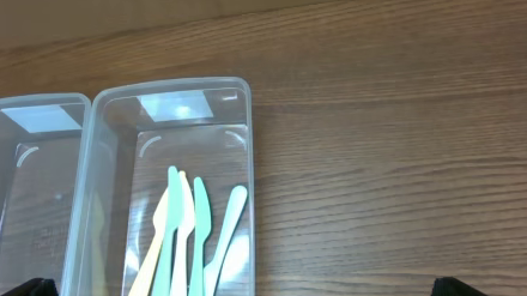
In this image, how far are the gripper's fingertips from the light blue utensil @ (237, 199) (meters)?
0.379m.

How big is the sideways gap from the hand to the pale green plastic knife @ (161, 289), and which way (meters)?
Left: 0.093m.

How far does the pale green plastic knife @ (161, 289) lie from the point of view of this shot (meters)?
0.455m.

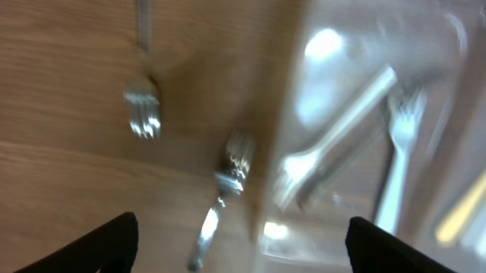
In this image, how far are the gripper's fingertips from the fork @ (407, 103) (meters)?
0.230m.

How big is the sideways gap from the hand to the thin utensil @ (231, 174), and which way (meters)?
Left: 0.012m.

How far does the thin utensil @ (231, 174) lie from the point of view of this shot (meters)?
0.263m.

